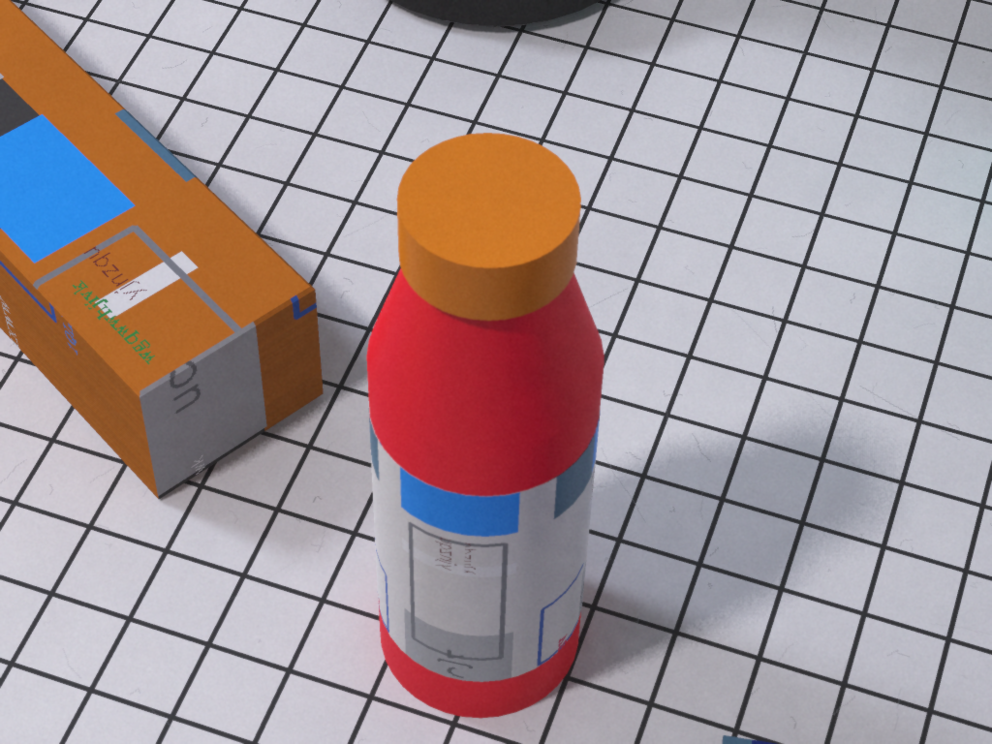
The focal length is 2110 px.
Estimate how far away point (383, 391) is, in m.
0.368
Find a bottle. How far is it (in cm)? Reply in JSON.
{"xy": [483, 428], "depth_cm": 36.0}
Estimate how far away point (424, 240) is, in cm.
33.8
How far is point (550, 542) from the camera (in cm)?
39.2
